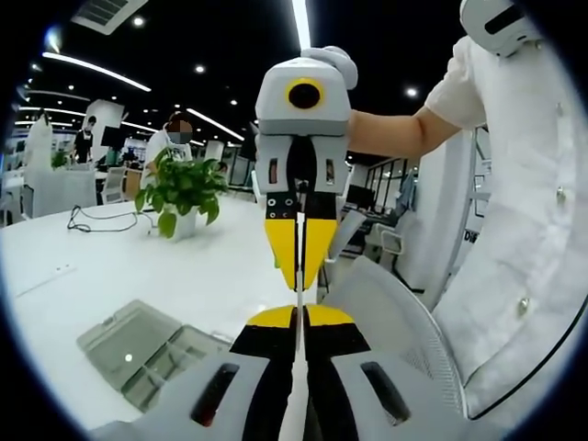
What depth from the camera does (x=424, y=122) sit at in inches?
10.83

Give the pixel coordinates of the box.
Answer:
(148, 351)

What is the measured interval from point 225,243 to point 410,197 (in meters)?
2.641

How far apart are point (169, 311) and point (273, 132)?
0.345 meters

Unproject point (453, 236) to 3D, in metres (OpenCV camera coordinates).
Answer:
(1.532, 0.170, 1.458)

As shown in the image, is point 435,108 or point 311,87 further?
point 435,108

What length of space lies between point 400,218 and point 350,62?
295.8 cm

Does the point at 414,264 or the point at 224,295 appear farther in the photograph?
the point at 414,264

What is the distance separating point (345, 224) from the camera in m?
1.442

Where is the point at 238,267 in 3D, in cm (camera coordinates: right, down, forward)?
(-17.0, 13.7, 51.9)

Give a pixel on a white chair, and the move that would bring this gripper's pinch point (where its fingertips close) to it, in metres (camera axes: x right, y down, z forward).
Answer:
(397, 308), offset (0.139, 0.070, 0.117)

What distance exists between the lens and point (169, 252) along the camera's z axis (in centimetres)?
48.4

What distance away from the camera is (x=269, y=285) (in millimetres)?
471

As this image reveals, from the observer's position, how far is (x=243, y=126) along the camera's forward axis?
4727mm

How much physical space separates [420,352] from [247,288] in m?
0.385

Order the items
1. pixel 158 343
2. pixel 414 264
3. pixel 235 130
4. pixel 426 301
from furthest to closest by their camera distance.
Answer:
pixel 235 130 > pixel 414 264 > pixel 426 301 > pixel 158 343

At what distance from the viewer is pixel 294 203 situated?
0.426 feet

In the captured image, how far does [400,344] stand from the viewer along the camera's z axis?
180mm

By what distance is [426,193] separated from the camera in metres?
2.147
